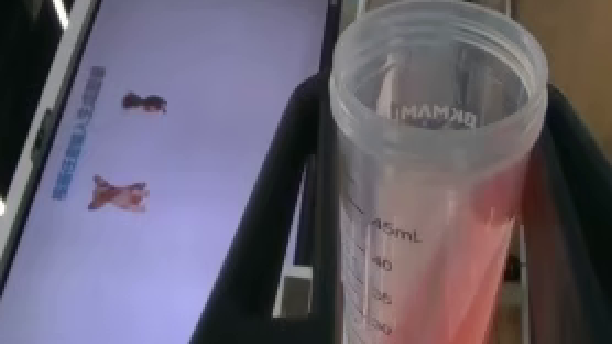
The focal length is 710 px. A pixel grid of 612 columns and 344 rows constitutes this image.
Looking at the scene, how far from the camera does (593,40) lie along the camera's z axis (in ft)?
7.185

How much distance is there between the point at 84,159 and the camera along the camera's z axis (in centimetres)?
298.9

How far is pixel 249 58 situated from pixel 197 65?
23.8 centimetres

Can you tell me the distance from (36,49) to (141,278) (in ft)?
13.145

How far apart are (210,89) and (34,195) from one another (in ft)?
2.734

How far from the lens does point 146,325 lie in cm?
274.9

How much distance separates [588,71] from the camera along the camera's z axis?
221.0cm

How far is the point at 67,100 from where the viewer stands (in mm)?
3087

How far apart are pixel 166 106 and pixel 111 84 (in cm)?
25.8

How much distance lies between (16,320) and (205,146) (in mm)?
966

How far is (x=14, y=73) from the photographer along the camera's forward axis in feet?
19.590

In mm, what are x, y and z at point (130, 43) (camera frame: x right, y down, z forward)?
(-776, -582, 3235)

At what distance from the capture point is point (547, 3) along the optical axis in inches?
105.84

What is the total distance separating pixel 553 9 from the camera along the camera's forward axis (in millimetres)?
2589

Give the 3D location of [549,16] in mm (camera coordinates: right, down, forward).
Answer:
(940, -599, 2642)

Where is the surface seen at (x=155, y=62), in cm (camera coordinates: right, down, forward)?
(-66.1, -48.8, 320.2)

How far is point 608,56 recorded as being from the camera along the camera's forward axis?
81.21 inches
